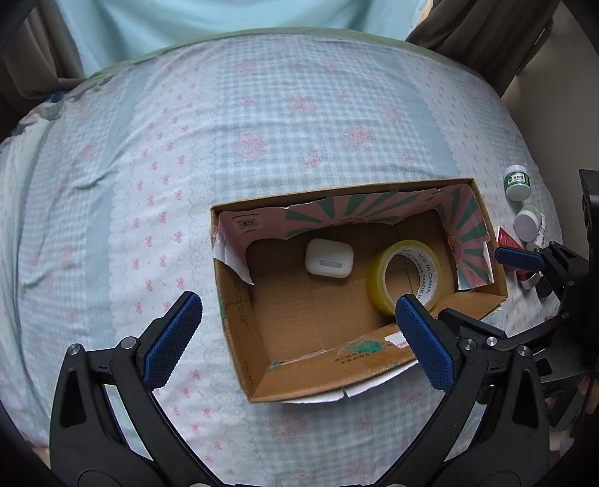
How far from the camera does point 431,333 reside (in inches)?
2.97

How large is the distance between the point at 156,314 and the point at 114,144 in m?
0.315

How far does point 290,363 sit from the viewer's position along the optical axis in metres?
0.226

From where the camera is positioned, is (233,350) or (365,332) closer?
(233,350)

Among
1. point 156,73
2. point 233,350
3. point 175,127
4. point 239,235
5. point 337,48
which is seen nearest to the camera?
point 233,350

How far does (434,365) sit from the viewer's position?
0.219 feet

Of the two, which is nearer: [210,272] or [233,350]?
[233,350]

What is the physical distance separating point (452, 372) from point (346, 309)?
0.723 feet

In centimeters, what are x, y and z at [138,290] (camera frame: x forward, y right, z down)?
(24.7, -21.7, 8.2)

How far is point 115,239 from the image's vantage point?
0.261m

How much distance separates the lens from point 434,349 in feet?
0.230

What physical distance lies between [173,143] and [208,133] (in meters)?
0.060

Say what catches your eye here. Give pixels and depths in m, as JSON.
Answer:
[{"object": "bed", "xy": [262, 124], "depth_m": 0.333}, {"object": "open cardboard box", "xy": [240, 330], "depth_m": 0.184}]

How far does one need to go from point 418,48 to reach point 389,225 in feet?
2.083

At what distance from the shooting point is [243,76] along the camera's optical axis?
14.34 inches

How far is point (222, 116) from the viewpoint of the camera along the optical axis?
33.2 centimetres

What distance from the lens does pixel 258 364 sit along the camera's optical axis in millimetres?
195

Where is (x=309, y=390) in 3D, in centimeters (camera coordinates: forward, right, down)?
(15.5, 0.8, 13.1)
